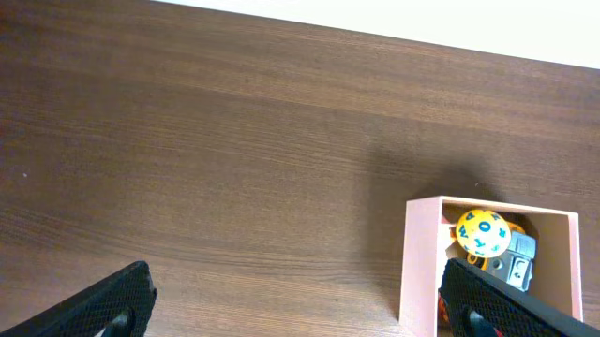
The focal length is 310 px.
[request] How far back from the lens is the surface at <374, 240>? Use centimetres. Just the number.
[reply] 47.4
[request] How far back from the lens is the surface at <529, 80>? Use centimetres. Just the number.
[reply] 54.1
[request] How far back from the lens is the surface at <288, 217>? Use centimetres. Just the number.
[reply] 47.1
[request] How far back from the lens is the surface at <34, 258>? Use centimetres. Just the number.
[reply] 43.6
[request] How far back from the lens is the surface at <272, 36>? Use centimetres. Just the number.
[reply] 52.2
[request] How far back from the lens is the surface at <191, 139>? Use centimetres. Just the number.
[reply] 48.2
